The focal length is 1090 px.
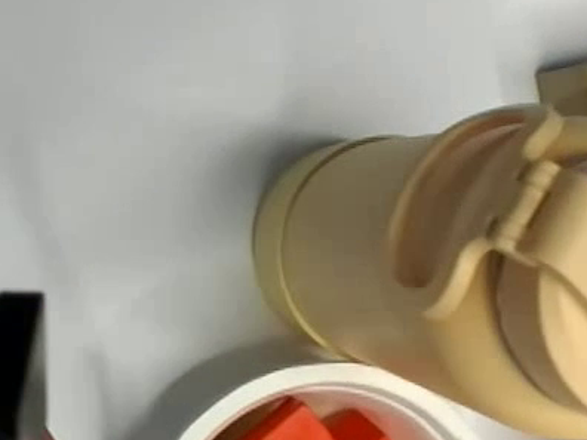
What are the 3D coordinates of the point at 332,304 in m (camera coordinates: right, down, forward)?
(0.013, 0.030, 0.393)

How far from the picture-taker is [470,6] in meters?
0.509

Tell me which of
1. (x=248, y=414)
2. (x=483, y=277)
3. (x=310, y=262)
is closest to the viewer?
(x=483, y=277)

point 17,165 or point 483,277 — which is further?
point 17,165

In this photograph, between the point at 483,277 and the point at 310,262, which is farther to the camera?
the point at 310,262

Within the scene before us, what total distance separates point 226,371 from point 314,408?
44 millimetres

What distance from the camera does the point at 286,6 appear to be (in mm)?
486

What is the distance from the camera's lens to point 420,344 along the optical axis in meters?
0.317

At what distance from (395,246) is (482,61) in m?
0.224

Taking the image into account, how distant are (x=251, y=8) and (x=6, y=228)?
0.145 m

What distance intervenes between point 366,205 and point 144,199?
0.144 meters

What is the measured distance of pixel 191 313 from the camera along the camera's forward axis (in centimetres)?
47.8

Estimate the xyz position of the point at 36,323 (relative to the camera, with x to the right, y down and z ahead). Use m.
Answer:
(-0.035, 0.014, 0.144)

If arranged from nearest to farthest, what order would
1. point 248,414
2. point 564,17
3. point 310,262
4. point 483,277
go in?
1. point 483,277
2. point 310,262
3. point 248,414
4. point 564,17

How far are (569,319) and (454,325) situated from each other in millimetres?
36

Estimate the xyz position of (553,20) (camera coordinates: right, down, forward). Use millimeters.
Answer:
(116, -92, 520)

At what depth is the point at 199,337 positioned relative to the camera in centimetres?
47.9

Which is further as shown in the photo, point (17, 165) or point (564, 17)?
point (564, 17)

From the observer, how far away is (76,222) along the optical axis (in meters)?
0.463

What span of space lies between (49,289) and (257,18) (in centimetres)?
15.0

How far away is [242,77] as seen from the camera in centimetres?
48.1

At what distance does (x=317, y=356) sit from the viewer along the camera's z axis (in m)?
0.492

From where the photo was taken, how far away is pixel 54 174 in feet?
1.507
